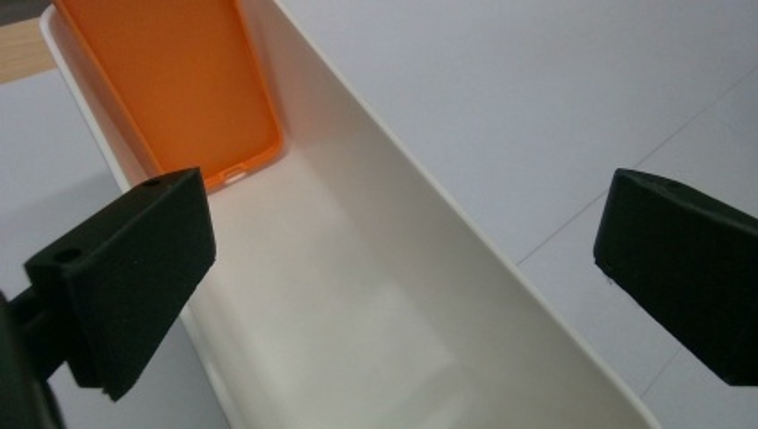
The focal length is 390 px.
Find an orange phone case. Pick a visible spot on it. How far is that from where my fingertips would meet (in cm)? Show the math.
Where the fingertips would meet: pixel (396, 197), depth ≈ 10.8 cm
Orange phone case: pixel (167, 47), depth ≈ 19.1 cm
Forward = object depth - fingertip depth = 19.1 - 10.8 = 8.3 cm
Right of the fingertips ≈ -11.0 cm
Down from the fingertips ≈ -7.8 cm
Total distance = √(forward² + right² + down²) = √(8.3² + (-11.0)² + (-7.8)²) = 15.8 cm
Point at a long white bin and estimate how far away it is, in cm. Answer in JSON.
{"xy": [367, 322], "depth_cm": 20.6}
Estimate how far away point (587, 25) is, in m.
0.376
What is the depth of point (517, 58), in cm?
33.7
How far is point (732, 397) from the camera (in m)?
0.211
